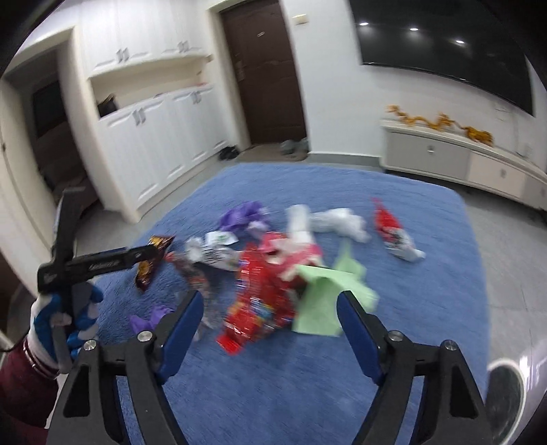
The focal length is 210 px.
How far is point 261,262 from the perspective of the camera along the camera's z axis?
0.172m

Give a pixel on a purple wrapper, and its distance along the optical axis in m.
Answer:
(239, 216), 0.274 m

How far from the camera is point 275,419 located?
12.1cm

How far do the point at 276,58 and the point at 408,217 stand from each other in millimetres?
2319

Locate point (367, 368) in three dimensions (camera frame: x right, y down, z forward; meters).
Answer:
(0.040, 0.054, 0.068)

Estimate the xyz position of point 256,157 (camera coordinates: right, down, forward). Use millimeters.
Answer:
(-141, -845, 2085)

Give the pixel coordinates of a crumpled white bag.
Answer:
[338,221]

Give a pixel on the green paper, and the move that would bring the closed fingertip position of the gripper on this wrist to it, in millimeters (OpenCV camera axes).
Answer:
[325,301], offset (48, 20, 48)

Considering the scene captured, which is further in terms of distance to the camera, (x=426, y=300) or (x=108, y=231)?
(x=108, y=231)

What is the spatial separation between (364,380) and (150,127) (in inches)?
78.49

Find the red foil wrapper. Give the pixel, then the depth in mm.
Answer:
[260,301], 156 mm

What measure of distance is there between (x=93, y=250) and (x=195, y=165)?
1.317 meters

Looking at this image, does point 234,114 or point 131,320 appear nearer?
point 131,320

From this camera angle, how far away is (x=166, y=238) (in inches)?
12.09

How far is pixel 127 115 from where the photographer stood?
3.827 feet

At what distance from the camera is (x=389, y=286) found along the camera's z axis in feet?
0.637

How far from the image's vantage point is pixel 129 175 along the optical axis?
1.364m

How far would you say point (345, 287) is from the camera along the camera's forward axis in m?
0.165

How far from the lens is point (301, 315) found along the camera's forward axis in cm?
18.1

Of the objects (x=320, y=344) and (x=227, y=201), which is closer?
(x=320, y=344)

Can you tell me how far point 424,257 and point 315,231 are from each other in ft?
0.500

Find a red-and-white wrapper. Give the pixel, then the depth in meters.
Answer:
(393, 233), 0.224 meters
